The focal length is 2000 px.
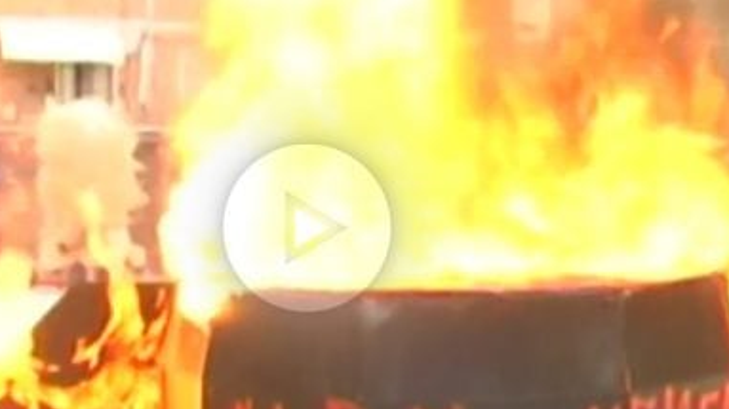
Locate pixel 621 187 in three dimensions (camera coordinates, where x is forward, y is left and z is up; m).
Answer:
(5.80, -0.74, 0.05)

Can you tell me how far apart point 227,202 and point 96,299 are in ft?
2.41

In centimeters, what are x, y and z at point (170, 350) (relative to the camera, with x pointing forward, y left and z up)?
(477, 46, -35)

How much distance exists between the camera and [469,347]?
169 inches

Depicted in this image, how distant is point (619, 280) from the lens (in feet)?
15.3

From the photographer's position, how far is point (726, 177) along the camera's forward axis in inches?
244

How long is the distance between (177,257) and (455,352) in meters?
1.13

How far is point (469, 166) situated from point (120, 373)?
1.18m

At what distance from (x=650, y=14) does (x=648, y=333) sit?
12.9 feet

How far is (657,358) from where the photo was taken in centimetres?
446

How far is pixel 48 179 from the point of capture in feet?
26.4

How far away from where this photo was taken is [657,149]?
5.92 meters

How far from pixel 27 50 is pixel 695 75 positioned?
26.3 m

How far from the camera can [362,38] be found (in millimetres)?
5930

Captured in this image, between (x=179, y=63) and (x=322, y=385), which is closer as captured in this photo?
(x=322, y=385)

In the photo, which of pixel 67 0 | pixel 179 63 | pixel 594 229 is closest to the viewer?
pixel 594 229

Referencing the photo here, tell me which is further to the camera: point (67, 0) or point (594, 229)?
point (67, 0)

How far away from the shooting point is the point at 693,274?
4.69m

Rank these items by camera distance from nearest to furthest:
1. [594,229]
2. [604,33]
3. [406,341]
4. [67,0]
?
[406,341] → [594,229] → [604,33] → [67,0]

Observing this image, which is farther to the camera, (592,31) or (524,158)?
(592,31)

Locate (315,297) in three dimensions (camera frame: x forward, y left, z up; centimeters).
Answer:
(443, 11, -21)

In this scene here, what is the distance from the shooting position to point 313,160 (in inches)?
211

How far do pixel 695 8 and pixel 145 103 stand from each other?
84.2ft
